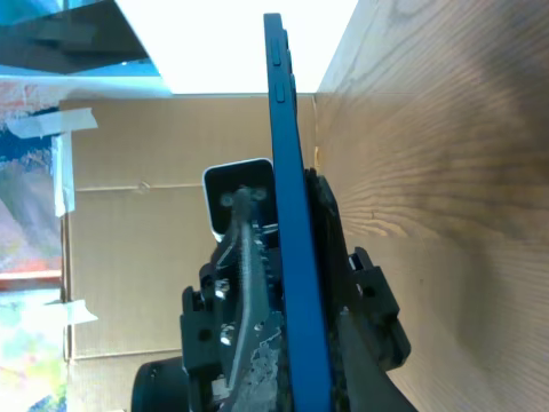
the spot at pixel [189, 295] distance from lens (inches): 7.7
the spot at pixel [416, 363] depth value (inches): 15.2
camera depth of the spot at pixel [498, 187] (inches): 9.6
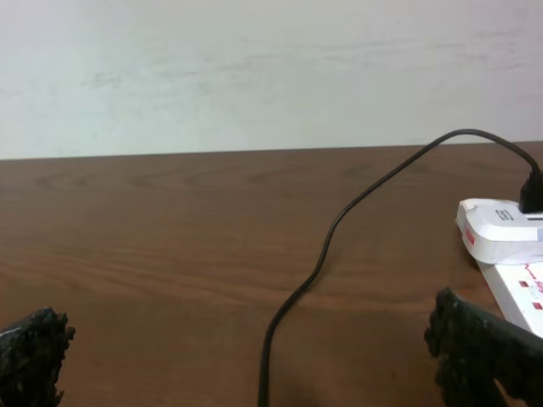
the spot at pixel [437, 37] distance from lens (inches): 19.9
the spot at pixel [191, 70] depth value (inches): 22.6
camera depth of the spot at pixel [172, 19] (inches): 21.2
